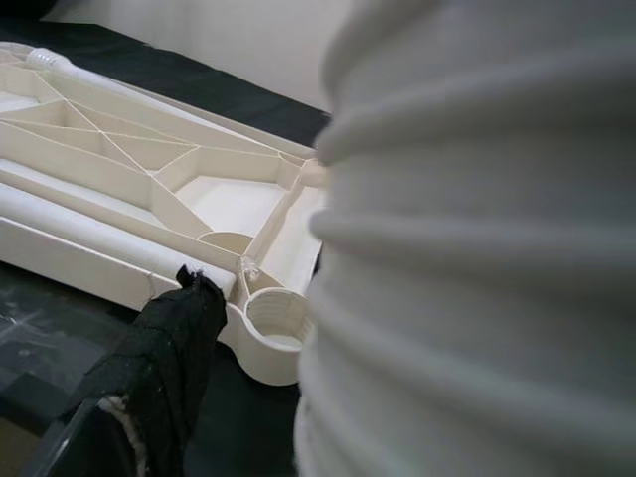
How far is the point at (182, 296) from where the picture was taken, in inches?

I'd say 3.5 in.

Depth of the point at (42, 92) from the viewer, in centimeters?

Roughly 47.9 cm from the viewpoint.

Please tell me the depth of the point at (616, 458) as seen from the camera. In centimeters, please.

6.1 cm or so.

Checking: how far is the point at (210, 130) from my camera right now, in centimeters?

Maybe 48.3 cm.

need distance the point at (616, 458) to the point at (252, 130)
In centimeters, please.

Around 50.6 cm, point to point.

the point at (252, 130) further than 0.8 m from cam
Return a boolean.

false

